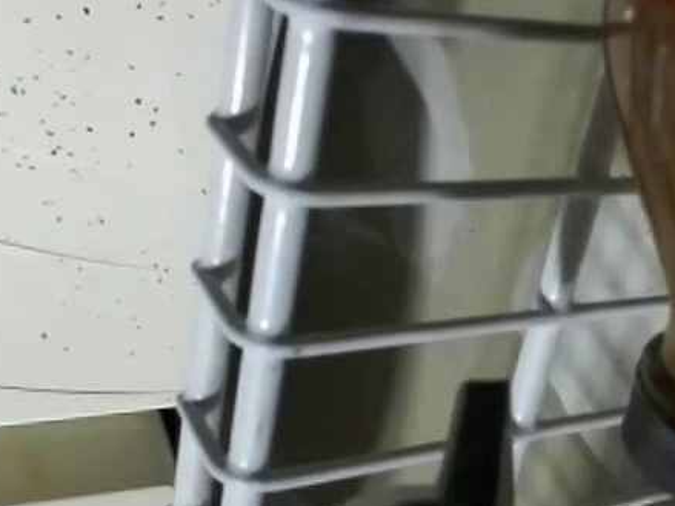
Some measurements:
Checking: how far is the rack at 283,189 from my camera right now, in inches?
Maybe 6.3 in.
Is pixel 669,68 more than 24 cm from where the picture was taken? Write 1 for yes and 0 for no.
0
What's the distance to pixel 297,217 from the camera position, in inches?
I'd say 6.4 in.
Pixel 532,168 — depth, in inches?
7.1 in.
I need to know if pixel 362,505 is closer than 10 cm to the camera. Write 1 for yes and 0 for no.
0
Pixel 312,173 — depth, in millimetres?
Maybe 160 mm.
